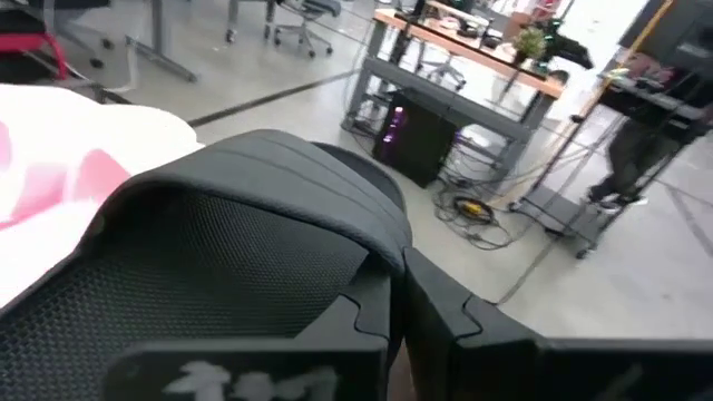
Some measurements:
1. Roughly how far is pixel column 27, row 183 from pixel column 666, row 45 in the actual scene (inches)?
Somewhere around 97.6 inches.
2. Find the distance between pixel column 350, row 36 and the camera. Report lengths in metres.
Close to 4.753 metres.
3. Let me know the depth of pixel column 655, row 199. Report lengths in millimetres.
Approximately 3472 millimetres.
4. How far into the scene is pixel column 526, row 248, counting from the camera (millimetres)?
It's 2152 millimetres away.
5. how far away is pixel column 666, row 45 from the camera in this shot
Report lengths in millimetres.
I'd say 1789 millimetres.
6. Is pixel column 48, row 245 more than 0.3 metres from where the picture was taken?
Nope.
